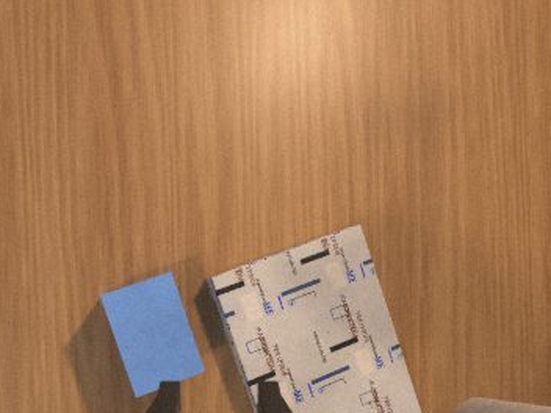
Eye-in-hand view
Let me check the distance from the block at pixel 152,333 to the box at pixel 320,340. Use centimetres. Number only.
13.2
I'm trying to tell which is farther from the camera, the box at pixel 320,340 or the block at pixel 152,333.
box
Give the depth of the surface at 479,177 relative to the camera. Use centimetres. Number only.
45.8
